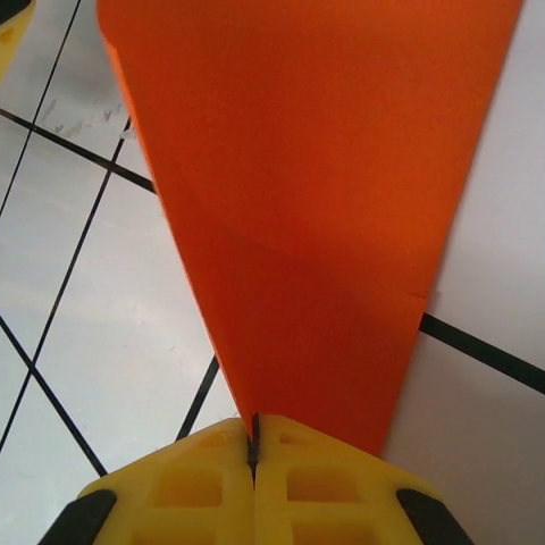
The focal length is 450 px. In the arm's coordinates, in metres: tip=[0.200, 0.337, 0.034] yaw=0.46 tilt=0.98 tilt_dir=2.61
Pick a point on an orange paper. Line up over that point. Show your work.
Orange paper: at (309, 127)
Spot straight below the gripper: (318, 437)
Error right in the image ≈ 0.014 m
Error up in the image ≈ 0.073 m
Image right, in the arm's axes = (cos(yaw), sin(yaw)) = (cos(0.46), sin(0.46)) = (0.896, 0.444)
Image up, in the arm's axes = (-sin(yaw), cos(yaw)) = (-0.444, 0.896)
Move = error right · image right + error up · image up = 0.014 · (0.896, 0.444) + 0.073 · (-0.444, 0.896) = (-0.020, 0.072) m
New position = tip + move = (0.200, 0.337) + (-0.020, 0.072) = (0.180, 0.409) m
Length of the move = √((-0.020)² + 0.072²) = 0.075 m
Lined up to begin with (within 0.02 m)? 0.075 ≥ 0.02, so no
